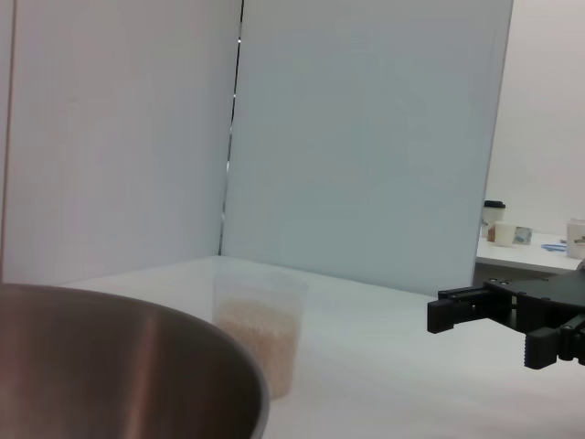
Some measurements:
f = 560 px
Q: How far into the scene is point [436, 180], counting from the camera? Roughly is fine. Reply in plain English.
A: Maybe 76 centimetres.
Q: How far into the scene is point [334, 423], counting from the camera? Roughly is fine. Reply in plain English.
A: Maybe 37 centimetres.
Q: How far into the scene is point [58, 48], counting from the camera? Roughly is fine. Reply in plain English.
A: Maybe 58 centimetres.
